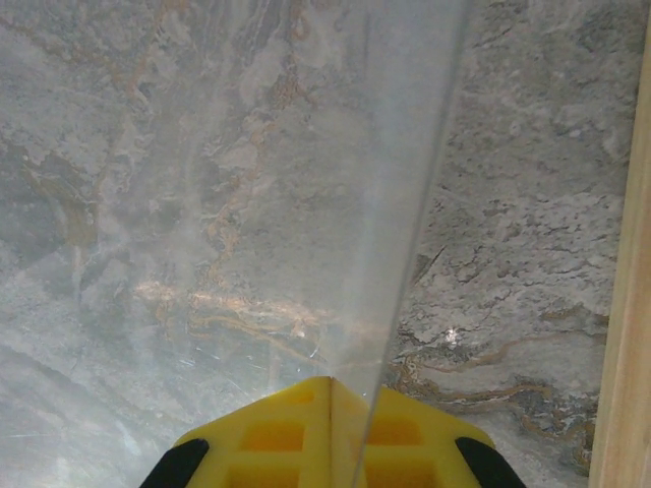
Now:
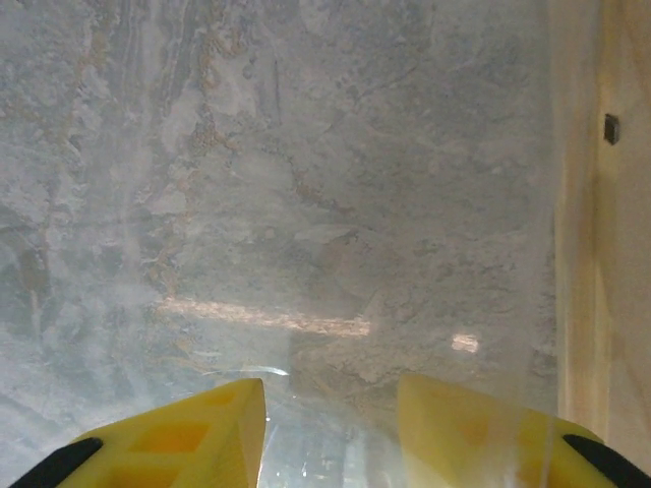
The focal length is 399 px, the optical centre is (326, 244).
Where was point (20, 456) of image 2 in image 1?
[45, 425]
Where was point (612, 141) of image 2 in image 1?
out of view
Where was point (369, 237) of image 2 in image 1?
[442, 196]
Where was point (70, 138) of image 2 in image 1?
[140, 86]
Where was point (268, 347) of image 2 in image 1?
[323, 307]
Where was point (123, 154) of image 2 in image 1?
[196, 103]
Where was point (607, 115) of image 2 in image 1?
out of view
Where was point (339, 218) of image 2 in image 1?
[414, 176]
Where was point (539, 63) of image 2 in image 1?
[631, 28]
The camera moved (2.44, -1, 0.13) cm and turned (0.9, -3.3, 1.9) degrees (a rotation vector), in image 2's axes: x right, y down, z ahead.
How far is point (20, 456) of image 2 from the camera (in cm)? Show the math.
In image 1: (45, 425)
Lens distortion: small
Without the rotation = (45, 425) rotated by (-0.9, 3.3, -1.9) degrees = (82, 434)
Shift in x = 82 - 20 = 62 px
Pixels from centre = 82 - 326 = -244 px
Depth = (focal length * move right - pixels from centre * move ahead) / shift = (399 * 2.44 - (-244) * 0.13) / 62 = (973.56 - (-31.72)) / 62 = 1005.28 / 62 = 16.2 cm
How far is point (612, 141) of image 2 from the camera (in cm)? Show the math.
In image 1: out of view, so can't triangulate
Depth ~ 8.0 cm
